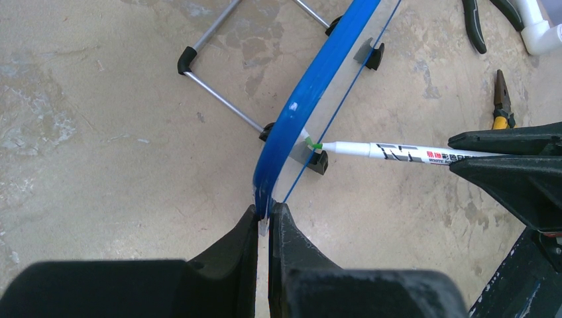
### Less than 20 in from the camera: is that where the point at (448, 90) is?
Yes.

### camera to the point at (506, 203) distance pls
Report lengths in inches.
6.9 in.

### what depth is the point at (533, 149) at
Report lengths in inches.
6.3 in.

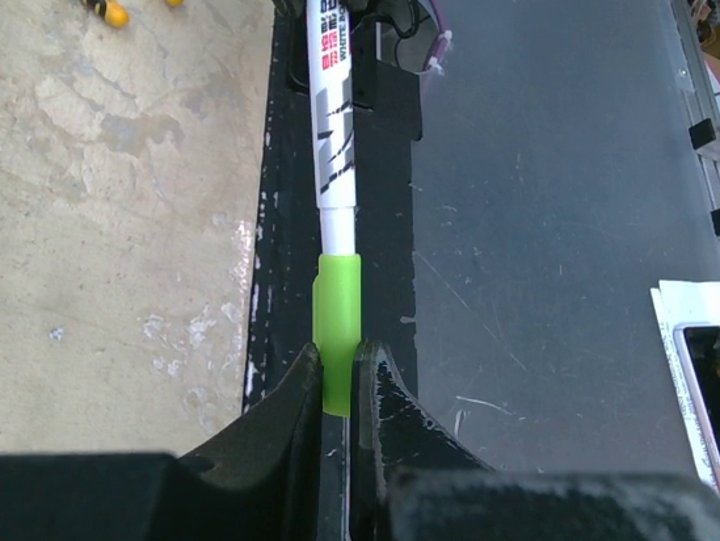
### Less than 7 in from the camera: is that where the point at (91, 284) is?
No.

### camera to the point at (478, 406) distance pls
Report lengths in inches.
15.0 in.

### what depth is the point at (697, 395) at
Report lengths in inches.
19.2 in.

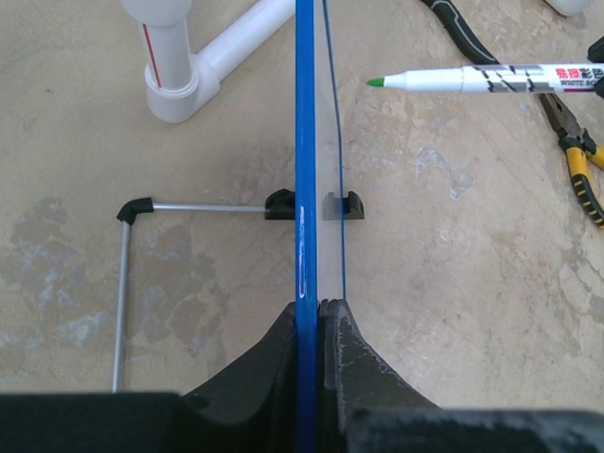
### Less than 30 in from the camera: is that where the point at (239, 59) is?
Yes.

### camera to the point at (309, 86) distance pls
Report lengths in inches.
5.4 in.

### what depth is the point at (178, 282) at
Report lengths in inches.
12.9 in.

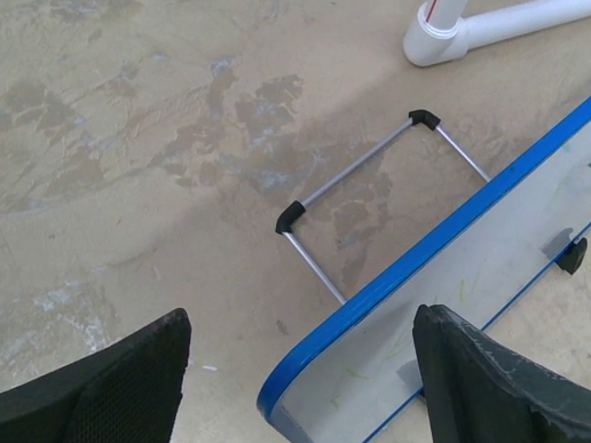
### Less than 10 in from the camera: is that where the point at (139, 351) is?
Yes.

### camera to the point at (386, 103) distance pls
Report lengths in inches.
15.3 in.

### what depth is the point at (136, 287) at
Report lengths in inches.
13.3 in.

